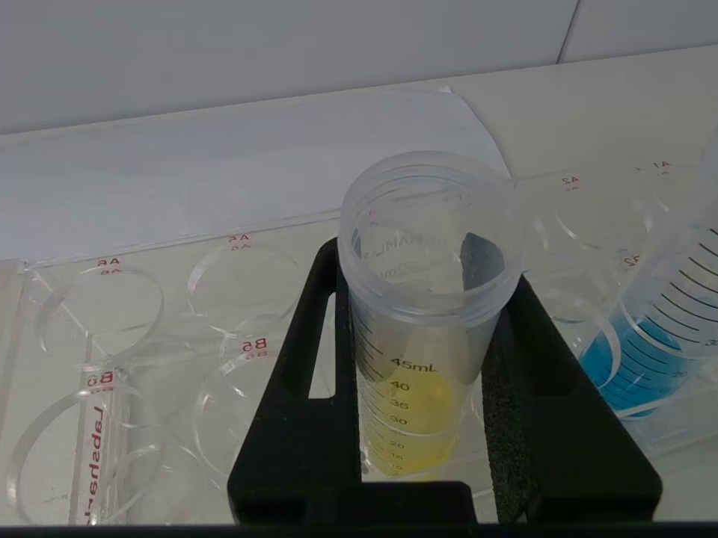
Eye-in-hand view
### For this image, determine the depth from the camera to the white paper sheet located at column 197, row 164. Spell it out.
twenty-seven centimetres

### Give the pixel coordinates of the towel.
not in frame

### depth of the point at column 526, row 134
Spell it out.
twenty-nine centimetres

